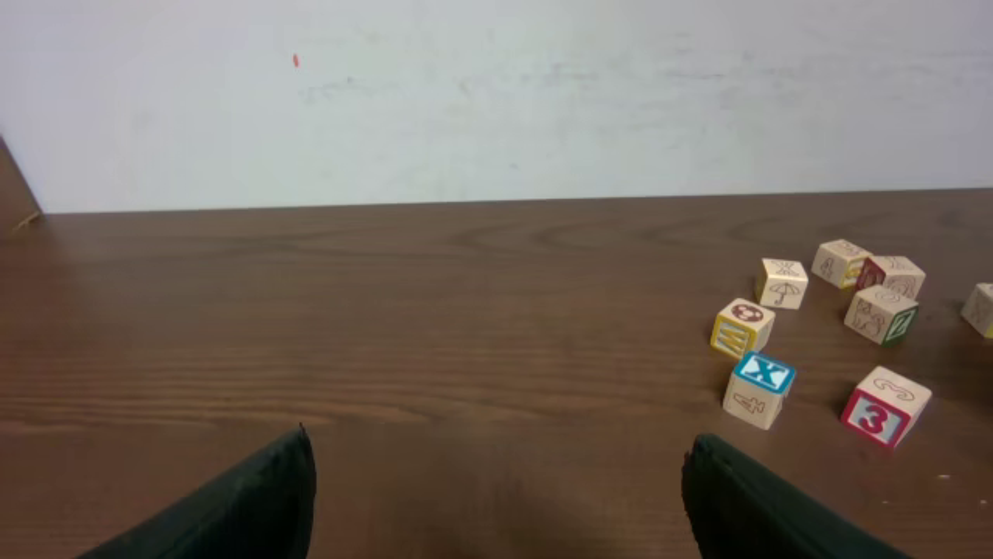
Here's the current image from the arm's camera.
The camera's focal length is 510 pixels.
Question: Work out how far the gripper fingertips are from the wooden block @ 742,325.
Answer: 30.0 cm

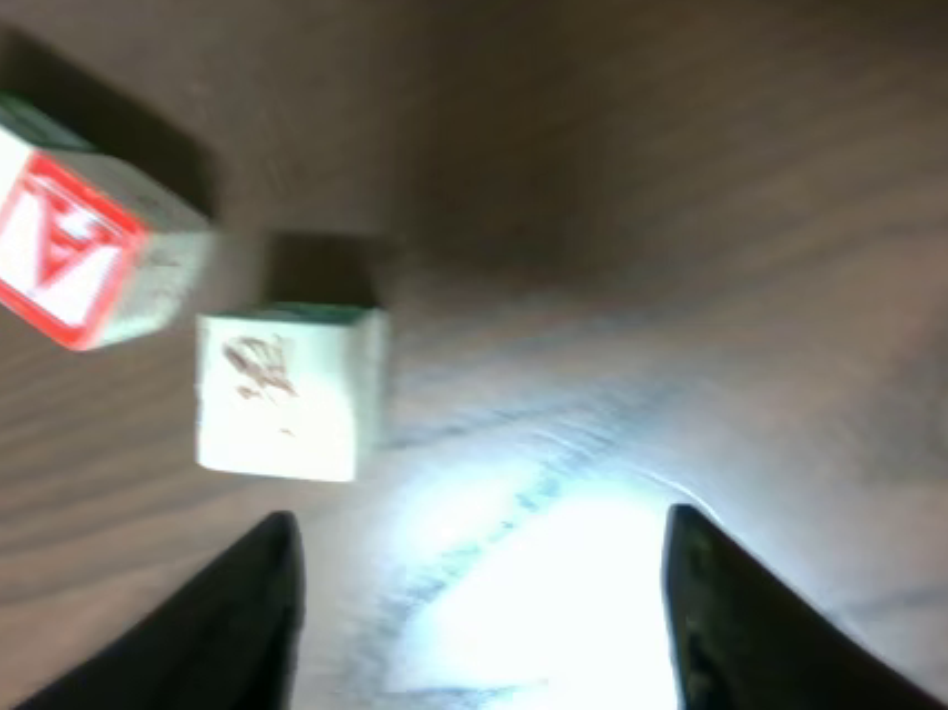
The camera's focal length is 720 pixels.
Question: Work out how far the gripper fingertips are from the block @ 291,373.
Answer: 5.8 cm

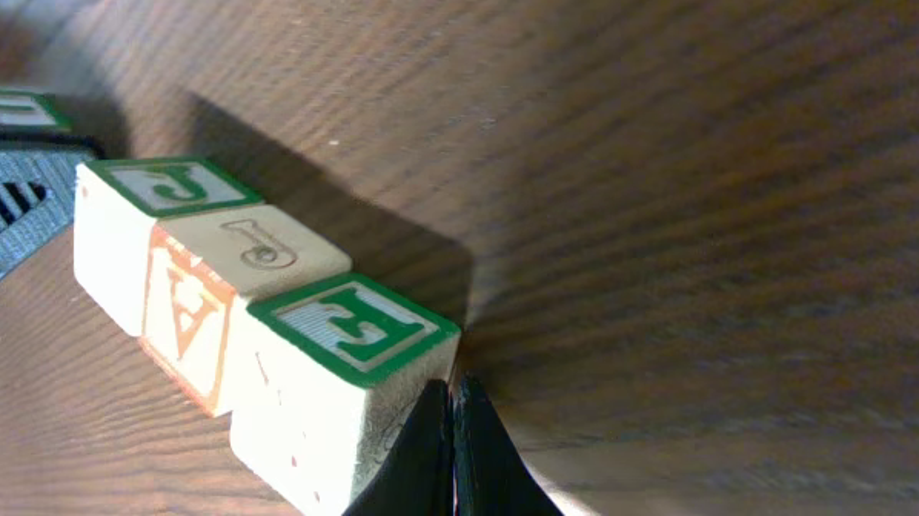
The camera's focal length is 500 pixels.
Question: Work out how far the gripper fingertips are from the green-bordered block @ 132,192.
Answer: 7.9 cm

